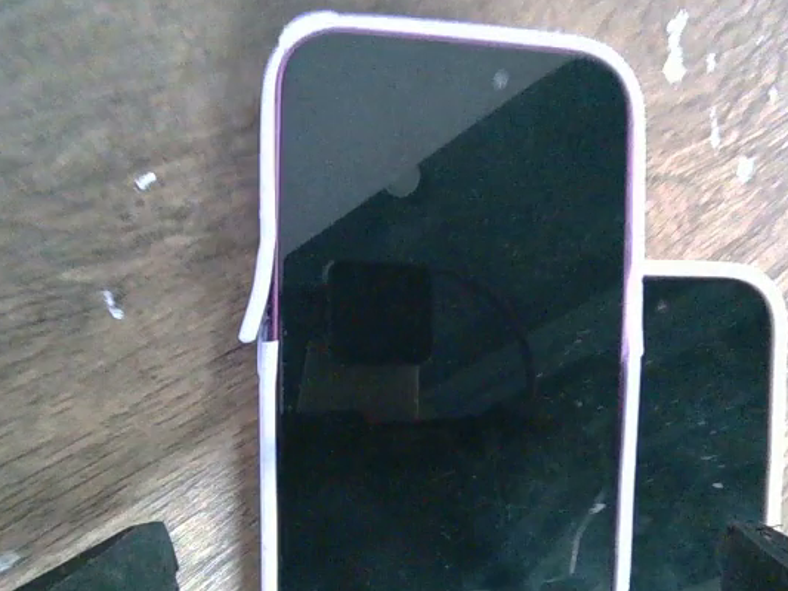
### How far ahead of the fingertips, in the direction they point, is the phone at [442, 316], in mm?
About 39 mm

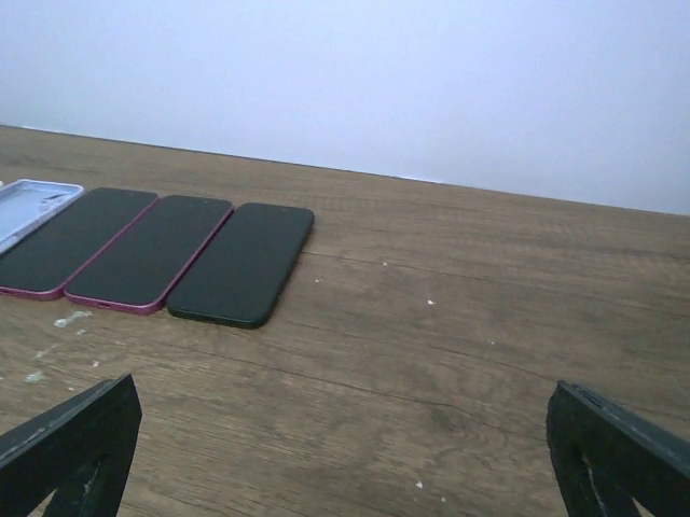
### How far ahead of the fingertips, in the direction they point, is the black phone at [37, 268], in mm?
About 195 mm

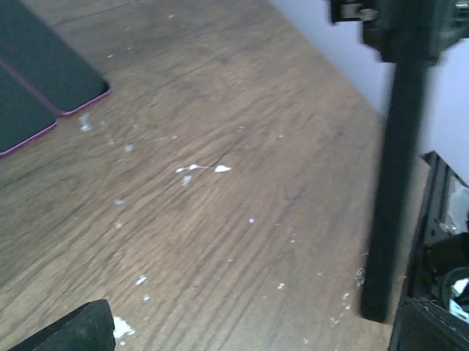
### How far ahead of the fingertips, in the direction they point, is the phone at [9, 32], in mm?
About 297 mm

